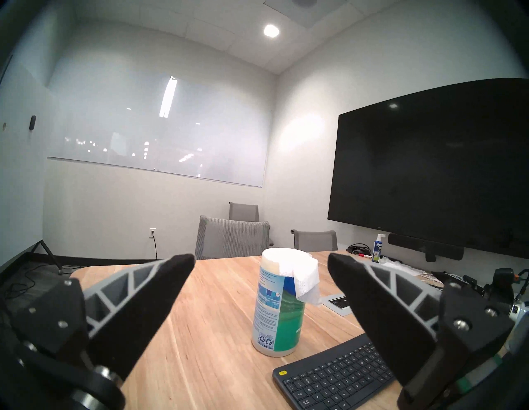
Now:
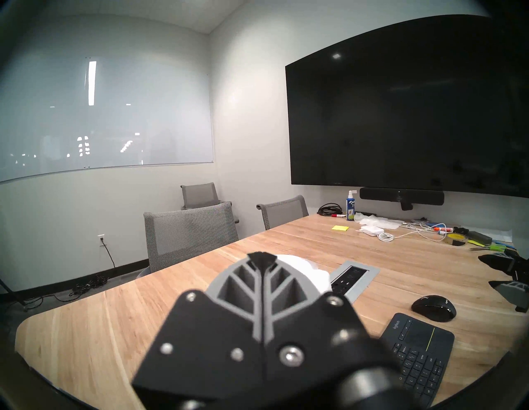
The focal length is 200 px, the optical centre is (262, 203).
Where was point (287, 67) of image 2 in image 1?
[341, 116]
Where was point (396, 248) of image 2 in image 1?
hidden
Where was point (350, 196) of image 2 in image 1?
[378, 239]
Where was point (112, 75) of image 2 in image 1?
[190, 97]
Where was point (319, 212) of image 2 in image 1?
[348, 250]
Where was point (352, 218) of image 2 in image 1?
[377, 260]
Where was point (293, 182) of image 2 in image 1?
[329, 217]
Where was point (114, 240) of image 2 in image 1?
[163, 236]
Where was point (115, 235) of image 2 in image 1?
[164, 232]
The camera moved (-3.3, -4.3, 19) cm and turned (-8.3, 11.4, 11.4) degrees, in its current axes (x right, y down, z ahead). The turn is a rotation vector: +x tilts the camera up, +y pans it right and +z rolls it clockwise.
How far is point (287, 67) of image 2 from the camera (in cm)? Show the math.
Same point in image 1: (341, 116)
Lens distortion: too large to triangulate
Depth ~ 148.0 cm
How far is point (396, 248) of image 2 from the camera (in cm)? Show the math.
Same point in image 1: hidden, so can't triangulate
Depth ~ 78.2 cm
